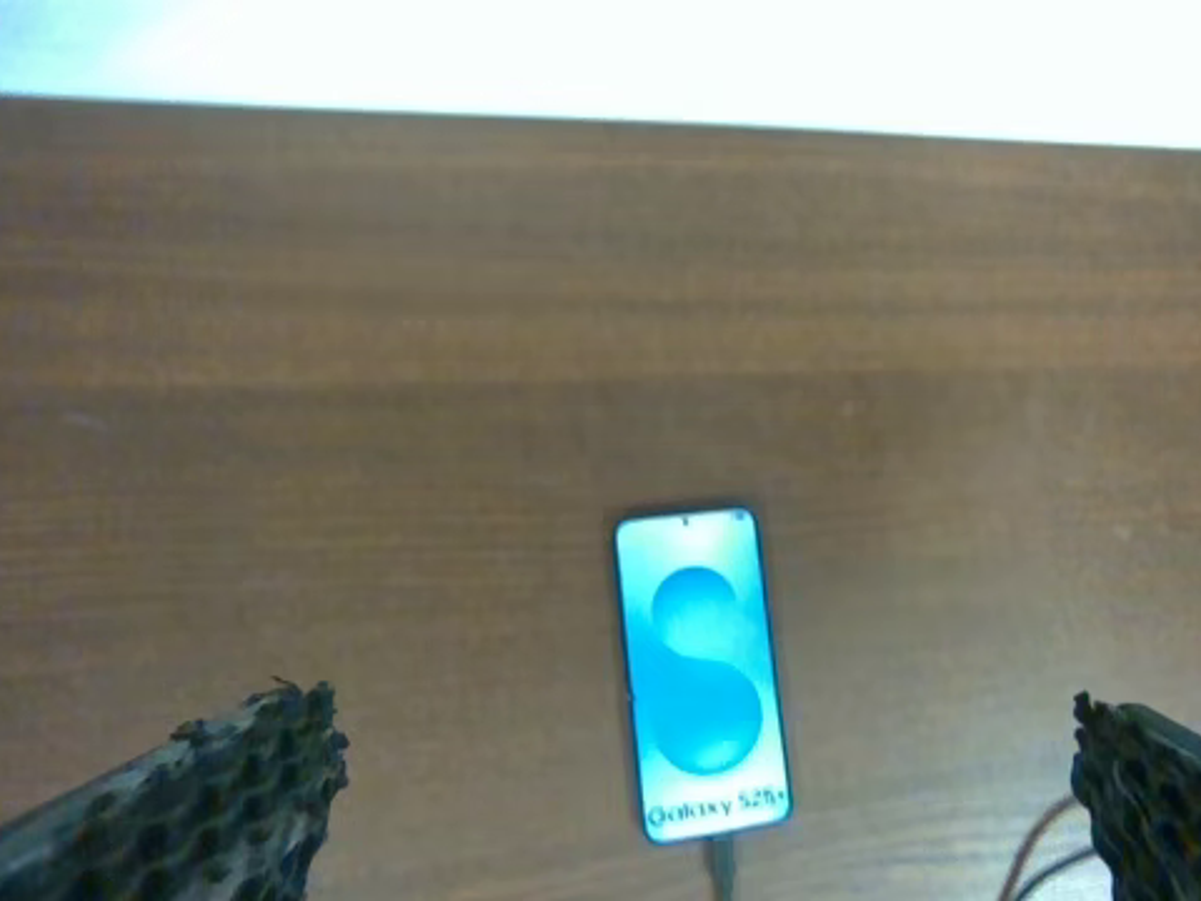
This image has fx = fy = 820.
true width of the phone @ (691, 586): 0.074 m.
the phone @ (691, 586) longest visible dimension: 0.156 m.
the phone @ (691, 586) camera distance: 0.412 m.
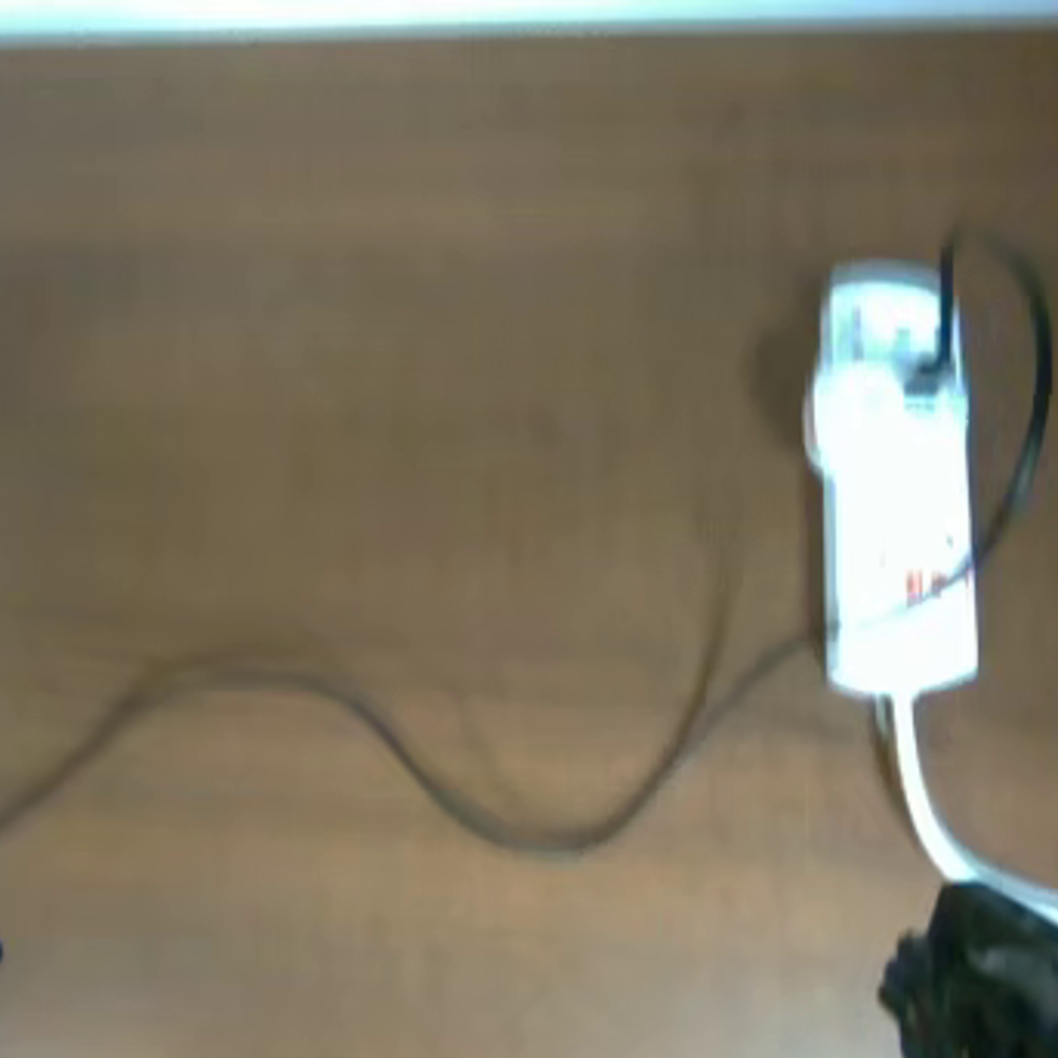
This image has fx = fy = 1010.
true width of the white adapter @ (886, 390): 0.066 m.
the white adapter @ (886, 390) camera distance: 0.463 m.
